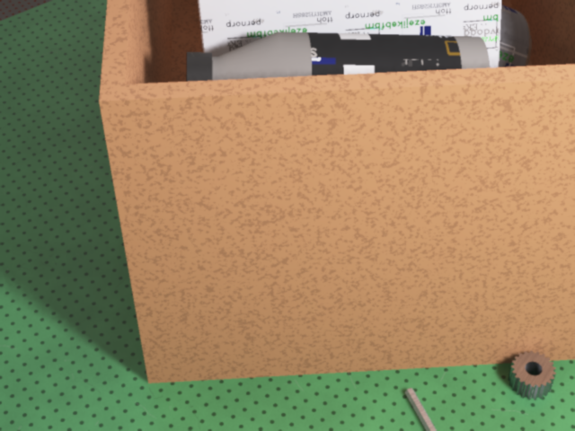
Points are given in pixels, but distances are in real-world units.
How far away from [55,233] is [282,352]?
0.192 m

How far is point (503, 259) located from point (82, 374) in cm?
25.7

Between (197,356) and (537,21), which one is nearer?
(197,356)

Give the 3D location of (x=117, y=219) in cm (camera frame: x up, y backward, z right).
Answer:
(-0.3, -72.7, -11.5)

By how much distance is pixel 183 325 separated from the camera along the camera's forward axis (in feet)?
1.963

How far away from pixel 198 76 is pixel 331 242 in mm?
109

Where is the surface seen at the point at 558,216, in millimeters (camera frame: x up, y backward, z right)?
(-1, -552, 139)

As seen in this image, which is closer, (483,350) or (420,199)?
(420,199)

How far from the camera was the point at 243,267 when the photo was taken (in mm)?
565

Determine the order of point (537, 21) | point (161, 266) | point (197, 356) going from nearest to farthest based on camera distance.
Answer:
1. point (161, 266)
2. point (197, 356)
3. point (537, 21)

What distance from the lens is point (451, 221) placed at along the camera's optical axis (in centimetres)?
54.9

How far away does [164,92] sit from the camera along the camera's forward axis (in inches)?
18.88

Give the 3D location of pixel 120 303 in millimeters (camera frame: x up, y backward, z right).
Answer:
(-55, -678, -105)

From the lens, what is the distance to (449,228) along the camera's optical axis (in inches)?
21.78

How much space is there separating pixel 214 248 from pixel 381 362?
144 mm

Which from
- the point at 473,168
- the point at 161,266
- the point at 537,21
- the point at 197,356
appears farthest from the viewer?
the point at 537,21

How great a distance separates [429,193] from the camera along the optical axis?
0.533 meters

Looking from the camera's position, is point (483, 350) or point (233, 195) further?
point (483, 350)

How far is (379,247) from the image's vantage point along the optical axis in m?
0.560

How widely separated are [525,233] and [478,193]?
0.042 metres

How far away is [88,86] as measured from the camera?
0.822 meters

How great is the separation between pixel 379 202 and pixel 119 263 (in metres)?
0.230

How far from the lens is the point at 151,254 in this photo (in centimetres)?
55.3
